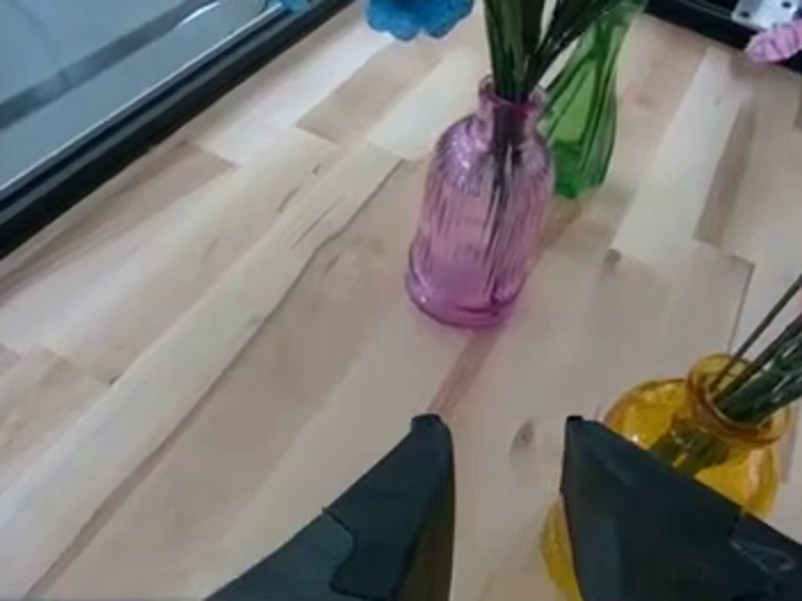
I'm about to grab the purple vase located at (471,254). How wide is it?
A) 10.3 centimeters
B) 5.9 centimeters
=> B
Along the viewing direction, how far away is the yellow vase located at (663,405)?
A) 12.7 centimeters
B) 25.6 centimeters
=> B
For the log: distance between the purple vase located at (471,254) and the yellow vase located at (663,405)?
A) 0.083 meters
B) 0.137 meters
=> B
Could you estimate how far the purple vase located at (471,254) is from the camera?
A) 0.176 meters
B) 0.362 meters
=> B
